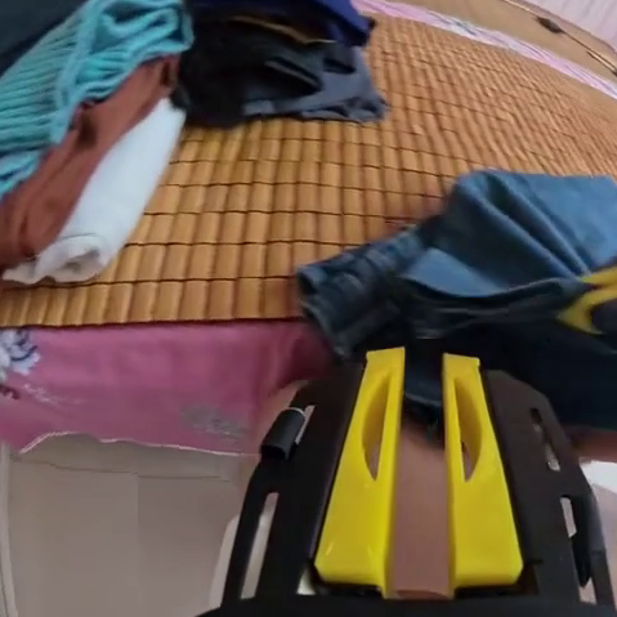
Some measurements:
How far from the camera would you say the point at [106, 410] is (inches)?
18.0
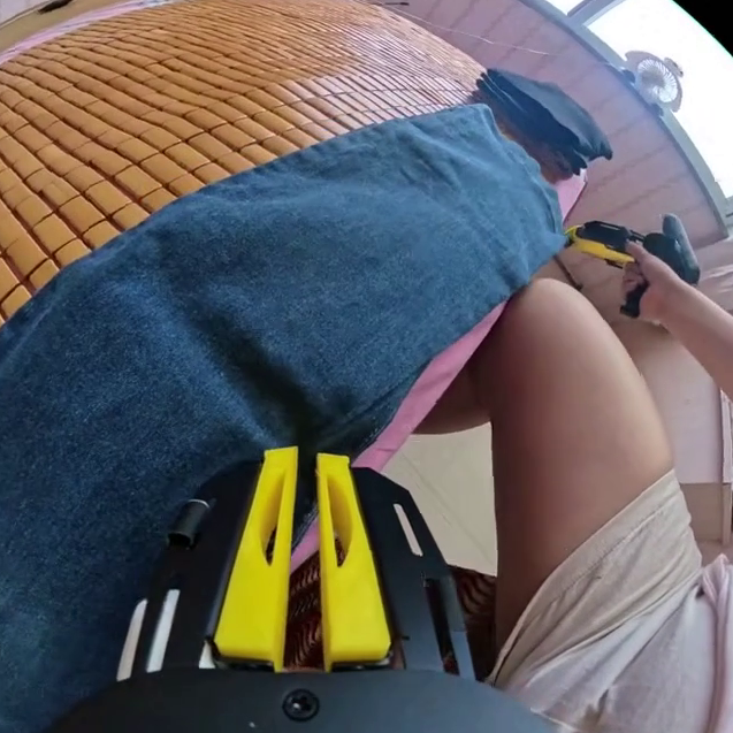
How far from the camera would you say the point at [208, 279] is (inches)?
7.6
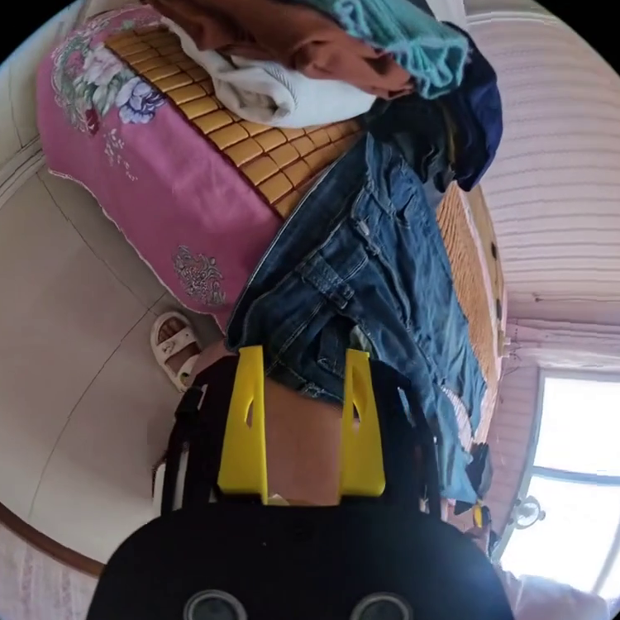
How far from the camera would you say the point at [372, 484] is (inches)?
2.1
